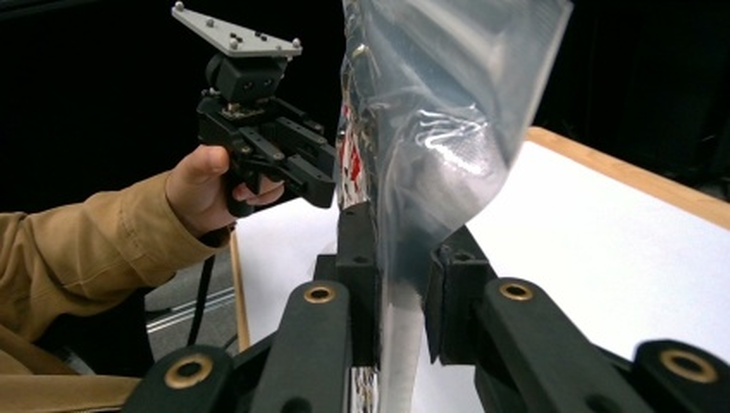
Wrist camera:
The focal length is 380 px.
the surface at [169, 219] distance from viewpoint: 339 mm
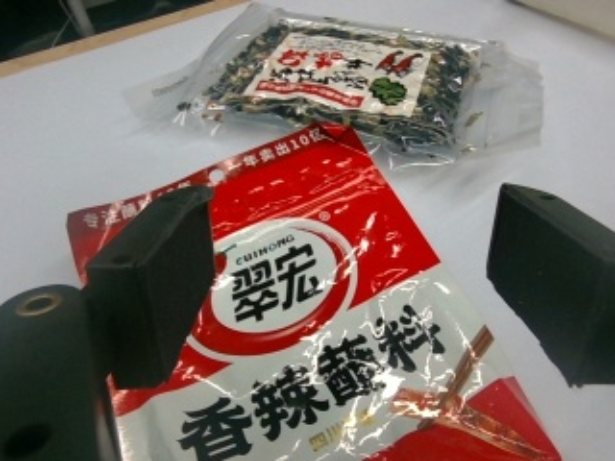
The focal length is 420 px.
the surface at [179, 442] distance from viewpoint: 157 mm
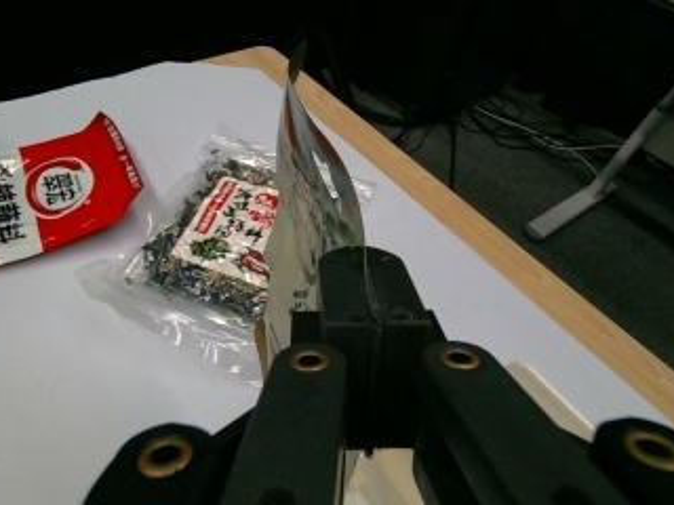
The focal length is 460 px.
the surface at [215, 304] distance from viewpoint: 382 mm
